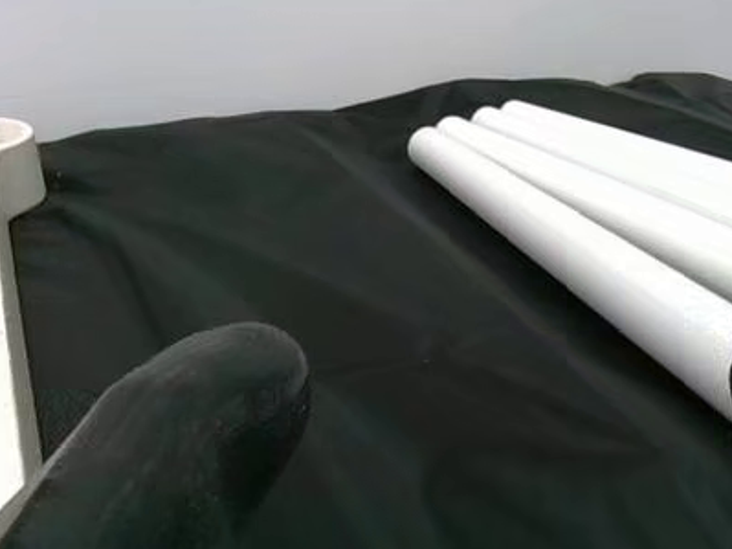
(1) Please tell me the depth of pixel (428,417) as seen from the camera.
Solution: 23 centimeters
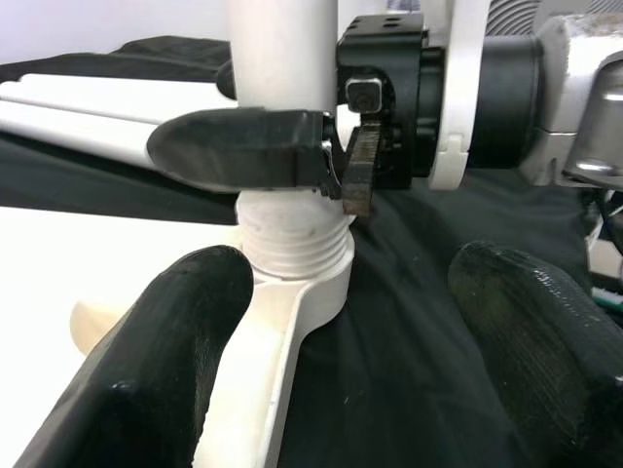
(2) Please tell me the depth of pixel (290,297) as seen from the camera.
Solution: 18 centimeters
